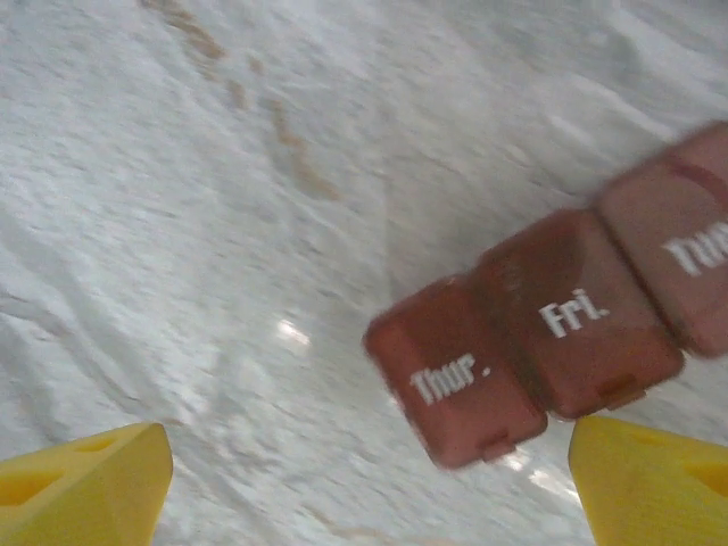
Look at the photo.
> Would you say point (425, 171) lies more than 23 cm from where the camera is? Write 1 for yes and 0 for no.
0
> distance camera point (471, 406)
9.7 cm
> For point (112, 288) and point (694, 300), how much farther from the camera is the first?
6.6 cm
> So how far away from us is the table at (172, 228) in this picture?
14.0 cm
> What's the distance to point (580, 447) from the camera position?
9.1 cm
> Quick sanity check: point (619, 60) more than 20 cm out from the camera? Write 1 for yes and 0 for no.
0
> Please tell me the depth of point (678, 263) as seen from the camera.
8.4 cm
